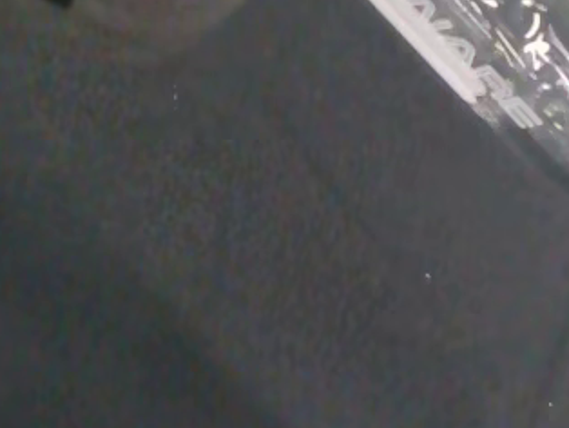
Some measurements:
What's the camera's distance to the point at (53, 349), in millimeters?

Approximately 248mm

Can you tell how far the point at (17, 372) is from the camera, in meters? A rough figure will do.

Approximately 0.24m

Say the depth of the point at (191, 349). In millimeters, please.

Approximately 270mm

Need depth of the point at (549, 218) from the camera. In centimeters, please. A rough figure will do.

Approximately 37cm

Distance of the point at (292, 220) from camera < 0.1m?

No

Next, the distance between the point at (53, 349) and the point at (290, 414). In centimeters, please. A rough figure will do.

Approximately 7cm

